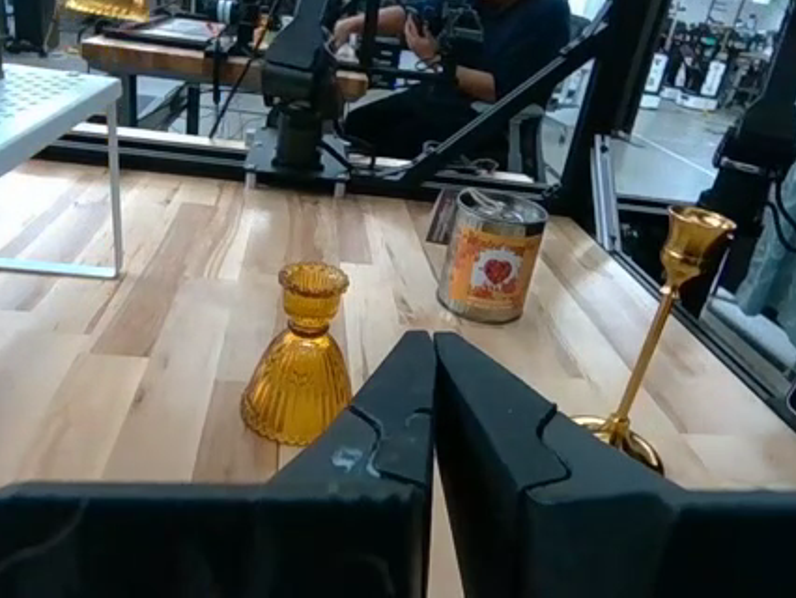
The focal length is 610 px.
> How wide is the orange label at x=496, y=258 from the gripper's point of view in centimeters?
6.3
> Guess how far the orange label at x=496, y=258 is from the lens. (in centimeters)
48.8
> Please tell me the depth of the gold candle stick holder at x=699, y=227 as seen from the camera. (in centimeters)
30.0
